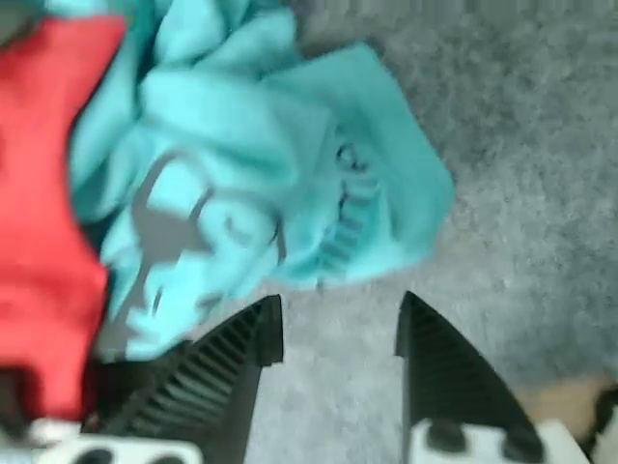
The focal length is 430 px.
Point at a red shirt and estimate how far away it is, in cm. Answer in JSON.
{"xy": [48, 193], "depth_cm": 12.3}
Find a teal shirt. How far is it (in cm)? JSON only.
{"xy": [262, 185], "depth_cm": 12.7}
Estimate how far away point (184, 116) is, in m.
0.126
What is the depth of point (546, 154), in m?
0.165
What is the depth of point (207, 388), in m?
0.092
